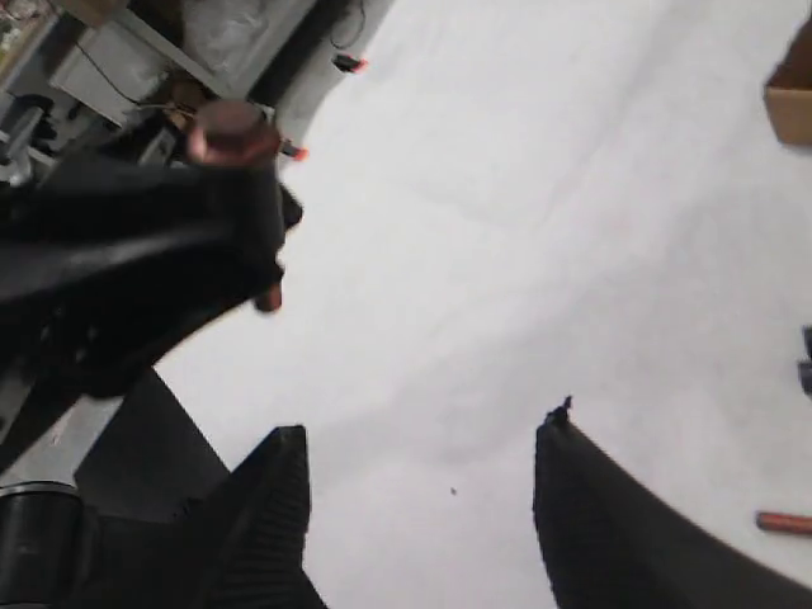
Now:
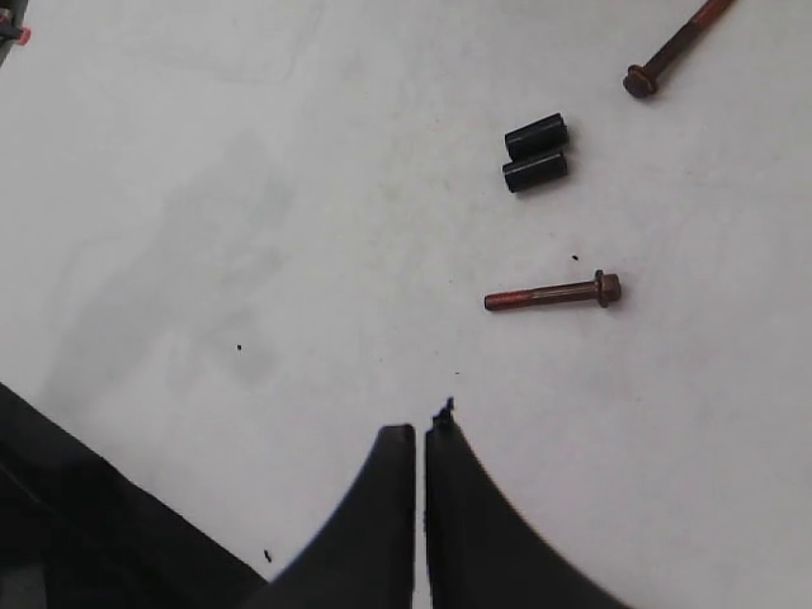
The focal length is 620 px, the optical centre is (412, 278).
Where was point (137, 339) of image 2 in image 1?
[359, 458]
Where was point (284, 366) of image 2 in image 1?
[505, 530]
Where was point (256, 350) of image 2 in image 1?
[477, 504]
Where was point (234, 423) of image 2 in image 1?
[444, 578]
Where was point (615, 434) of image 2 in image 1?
out of view
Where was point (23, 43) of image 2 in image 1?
[299, 160]
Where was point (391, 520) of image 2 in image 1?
on the gripper
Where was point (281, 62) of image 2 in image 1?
[535, 209]
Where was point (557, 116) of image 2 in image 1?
out of view
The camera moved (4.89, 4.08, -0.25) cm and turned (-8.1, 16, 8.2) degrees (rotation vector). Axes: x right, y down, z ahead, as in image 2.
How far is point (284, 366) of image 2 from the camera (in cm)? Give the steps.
In image 1: (505, 530)
Lens distortion: small
With the camera's turn undone = (505, 530) rotated by (8.1, -16, -8.2) degrees = (358, 428)
Parallax in x = 358 − 284 = 74 px
Pixels from centre = 358 − 412 = -54 px
Depth = (focal length × move right − pixels from centre × move ahead) ÷ parallax = (620 × 4.89 − (-54) × (-0.25)) ÷ 74 = (3031.8 − 13.5) ÷ 74 = 3018.3 ÷ 74 = 40.8 cm
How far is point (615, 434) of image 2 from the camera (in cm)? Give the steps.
In image 1: out of view, so can't triangulate
Depth ≈ 32.2 cm
